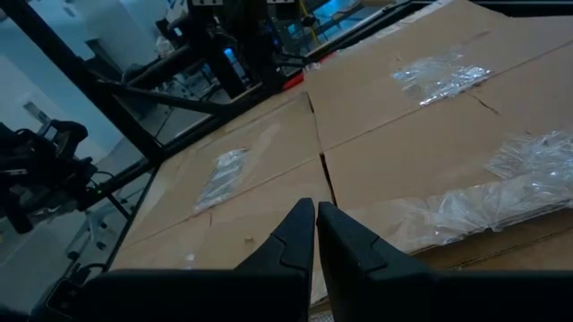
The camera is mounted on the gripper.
As far as I can tell, the spot at pixel column 92, row 167 is 32.7 inches from the camera.
The depth of the spot at pixel column 463, row 249 is 8.1 inches.
The spot at pixel column 227, row 187 appears at a camera distance of 17.8 inches.
